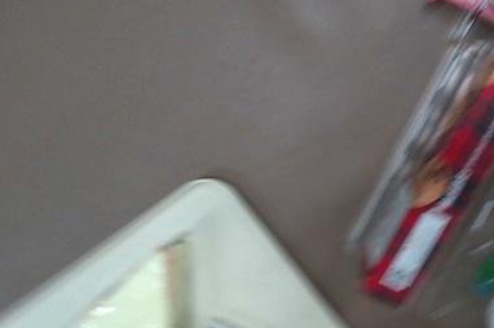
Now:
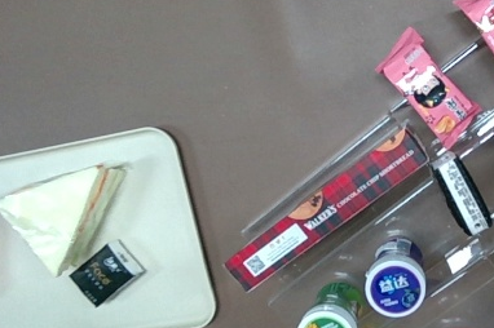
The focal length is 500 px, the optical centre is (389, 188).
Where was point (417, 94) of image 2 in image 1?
[493, 4]
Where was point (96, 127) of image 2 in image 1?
[133, 208]
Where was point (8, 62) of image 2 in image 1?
[1, 181]
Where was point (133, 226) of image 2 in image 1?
[223, 296]
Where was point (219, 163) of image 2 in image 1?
[287, 186]
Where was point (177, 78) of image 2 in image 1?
[198, 112]
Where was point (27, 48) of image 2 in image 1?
[14, 156]
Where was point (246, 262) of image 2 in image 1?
[385, 278]
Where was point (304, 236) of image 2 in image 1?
[443, 221]
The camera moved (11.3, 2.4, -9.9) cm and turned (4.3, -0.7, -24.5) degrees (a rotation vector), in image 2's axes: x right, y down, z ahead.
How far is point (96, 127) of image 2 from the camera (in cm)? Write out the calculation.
Same point in image 1: (133, 208)
Lens distortion: small
With the camera's turn undone = (133, 208) rotated by (-4.3, 0.7, 24.5) degrees = (148, 138)
Disparity in x = 148 - 96 = 52 px
Pixels from centre = 148 - 389 = -241 px
Depth = (focal length * move right - pixels from centre * move ahead) / disparity = (500 * 11.3 - (-241) * (-9.9)) / 52 = (5650 - 2385.9) / 52 = 3264.1 / 52 = 62.8 cm
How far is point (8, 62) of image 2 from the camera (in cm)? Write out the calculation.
Same point in image 1: (1, 181)
Lens distortion: too large to triangulate
Estimated depth: about 61.1 cm
